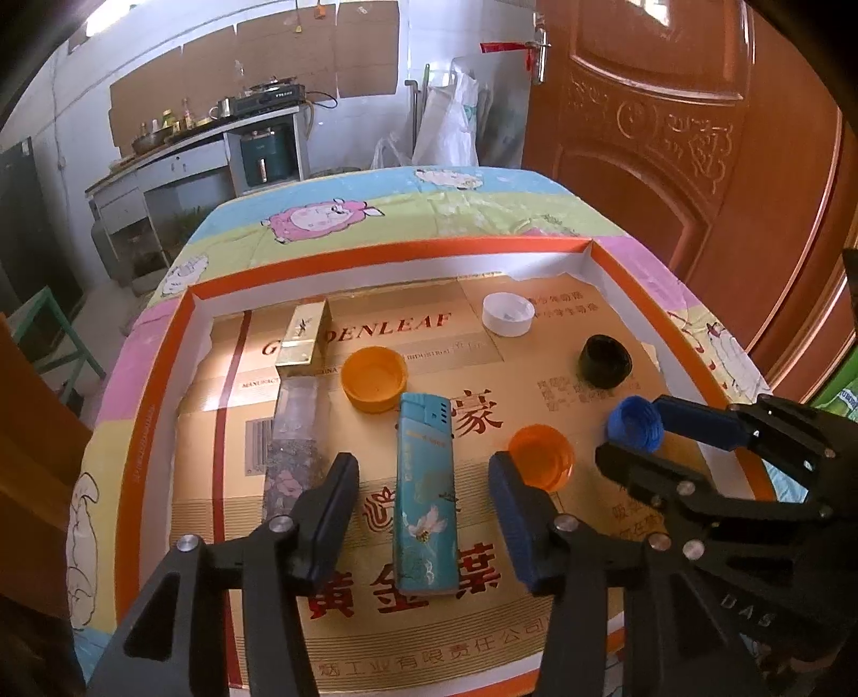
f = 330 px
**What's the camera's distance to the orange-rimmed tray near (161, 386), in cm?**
Approx. 13.5 cm.

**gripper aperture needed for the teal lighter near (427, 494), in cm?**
Approx. 2.2 cm.

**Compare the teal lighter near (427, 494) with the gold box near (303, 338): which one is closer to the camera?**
The teal lighter.

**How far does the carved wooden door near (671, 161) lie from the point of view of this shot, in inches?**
Approx. 15.2 in.

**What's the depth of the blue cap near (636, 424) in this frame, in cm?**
Approx. 14.1 cm.

